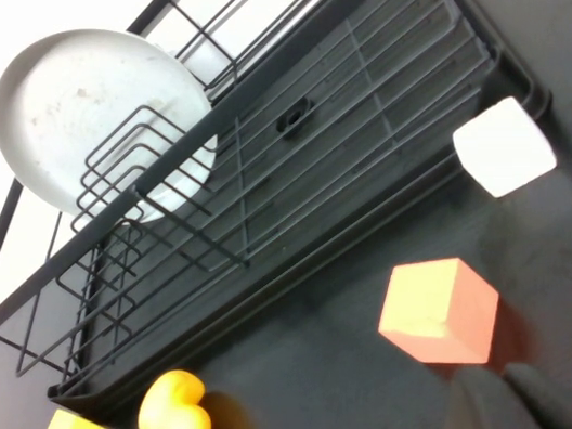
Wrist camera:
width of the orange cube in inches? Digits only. 2.1
